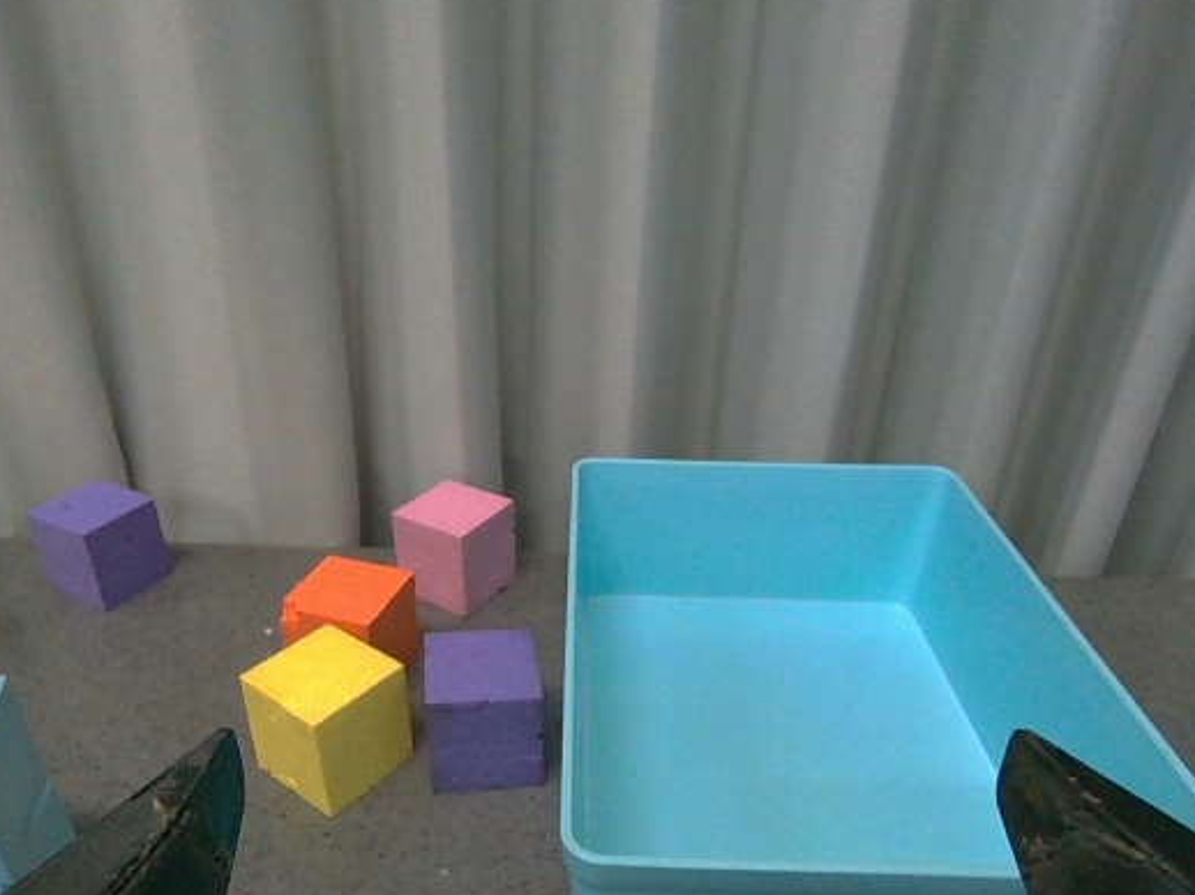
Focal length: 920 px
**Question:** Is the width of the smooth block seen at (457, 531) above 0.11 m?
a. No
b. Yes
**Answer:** a

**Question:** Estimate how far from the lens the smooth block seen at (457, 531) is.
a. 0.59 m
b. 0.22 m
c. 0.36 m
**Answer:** a

